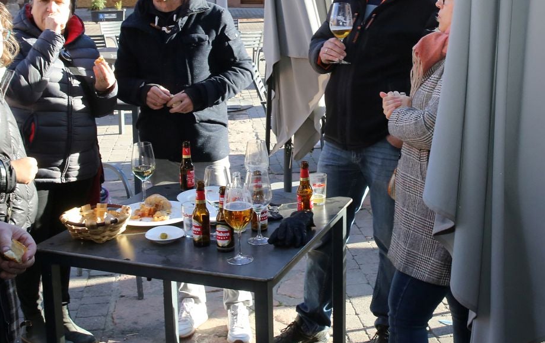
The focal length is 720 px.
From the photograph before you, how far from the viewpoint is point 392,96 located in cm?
274

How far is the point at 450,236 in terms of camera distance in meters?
2.06

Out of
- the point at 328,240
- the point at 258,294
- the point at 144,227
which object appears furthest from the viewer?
the point at 328,240

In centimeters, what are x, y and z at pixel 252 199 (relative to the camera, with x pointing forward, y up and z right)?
(280, -10, -7)

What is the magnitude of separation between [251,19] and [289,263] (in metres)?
24.2

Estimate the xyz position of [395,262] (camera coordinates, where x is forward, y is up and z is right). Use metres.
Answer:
(2.71, -0.34, 0.47)

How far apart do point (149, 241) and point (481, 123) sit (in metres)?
1.48

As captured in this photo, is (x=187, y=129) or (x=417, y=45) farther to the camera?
(x=187, y=129)

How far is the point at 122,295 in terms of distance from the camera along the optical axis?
181 inches

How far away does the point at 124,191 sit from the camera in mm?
6772

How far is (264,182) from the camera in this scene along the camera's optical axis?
292cm

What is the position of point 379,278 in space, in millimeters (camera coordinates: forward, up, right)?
(3506, -514, 522)

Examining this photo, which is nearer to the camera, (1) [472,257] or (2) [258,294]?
(1) [472,257]

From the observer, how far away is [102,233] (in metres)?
2.82

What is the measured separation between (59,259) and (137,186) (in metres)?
2.13

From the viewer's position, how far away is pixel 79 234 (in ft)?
9.31

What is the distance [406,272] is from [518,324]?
723 millimetres

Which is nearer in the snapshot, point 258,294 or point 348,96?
point 258,294

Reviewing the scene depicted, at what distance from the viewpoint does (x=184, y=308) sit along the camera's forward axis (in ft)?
13.3

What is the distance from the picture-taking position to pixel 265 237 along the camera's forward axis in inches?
113

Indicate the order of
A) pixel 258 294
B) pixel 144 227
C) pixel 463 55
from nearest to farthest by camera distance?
pixel 463 55 → pixel 258 294 → pixel 144 227

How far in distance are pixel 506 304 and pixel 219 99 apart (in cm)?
238

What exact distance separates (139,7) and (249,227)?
178 cm
